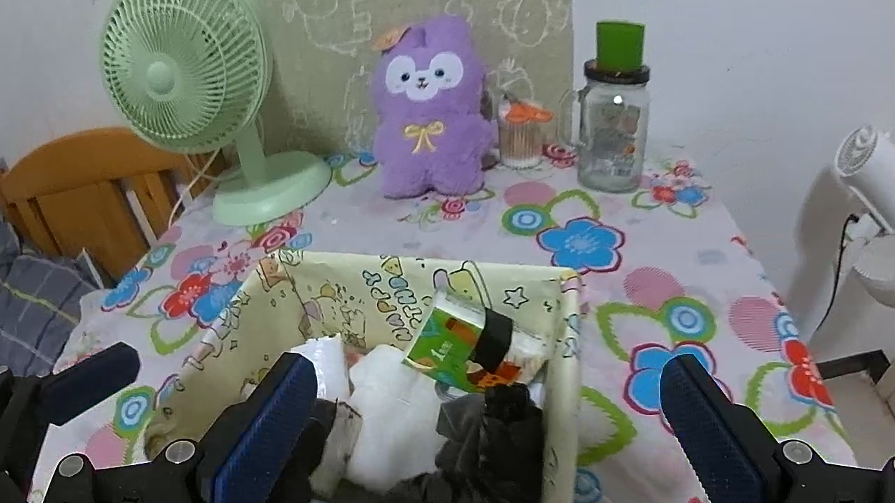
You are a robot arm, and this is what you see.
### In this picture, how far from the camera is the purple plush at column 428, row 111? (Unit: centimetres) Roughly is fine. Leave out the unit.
46

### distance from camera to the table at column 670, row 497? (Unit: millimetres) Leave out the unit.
204

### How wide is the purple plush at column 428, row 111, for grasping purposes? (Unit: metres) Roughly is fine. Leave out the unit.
0.12

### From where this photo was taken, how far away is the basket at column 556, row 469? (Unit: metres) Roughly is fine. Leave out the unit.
0.14

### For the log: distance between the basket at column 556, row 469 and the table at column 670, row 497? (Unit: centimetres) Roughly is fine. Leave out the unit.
12

